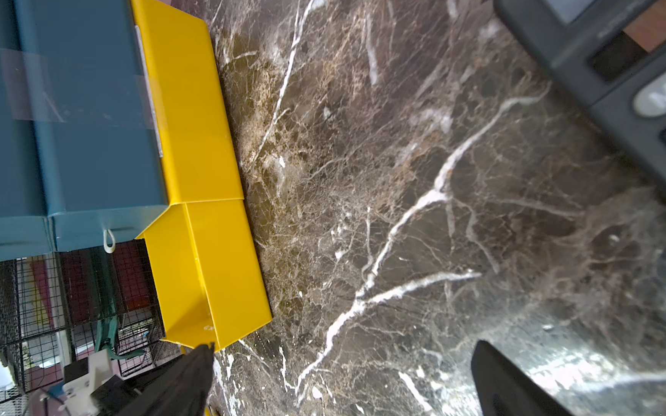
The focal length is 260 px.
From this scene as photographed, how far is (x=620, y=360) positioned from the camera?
105 millimetres

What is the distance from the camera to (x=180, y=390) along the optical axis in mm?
77

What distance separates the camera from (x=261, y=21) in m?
0.248

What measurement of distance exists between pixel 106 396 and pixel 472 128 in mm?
463

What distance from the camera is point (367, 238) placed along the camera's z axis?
0.187 m

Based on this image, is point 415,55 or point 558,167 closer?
point 558,167

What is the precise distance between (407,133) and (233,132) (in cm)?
21.9

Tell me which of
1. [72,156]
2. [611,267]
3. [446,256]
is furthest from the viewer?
[72,156]

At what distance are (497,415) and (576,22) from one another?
0.123 meters

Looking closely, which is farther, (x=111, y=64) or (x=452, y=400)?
(x=111, y=64)

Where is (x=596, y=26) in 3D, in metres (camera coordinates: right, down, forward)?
(0.086, -0.056, 0.084)

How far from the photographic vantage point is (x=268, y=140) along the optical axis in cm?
25.8

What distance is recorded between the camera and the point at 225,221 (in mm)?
270

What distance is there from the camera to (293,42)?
221 mm

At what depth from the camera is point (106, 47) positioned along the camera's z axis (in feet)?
0.786

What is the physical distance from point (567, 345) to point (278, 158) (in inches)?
9.24

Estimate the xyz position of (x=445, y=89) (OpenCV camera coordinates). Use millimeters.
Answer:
(63, -62, 143)
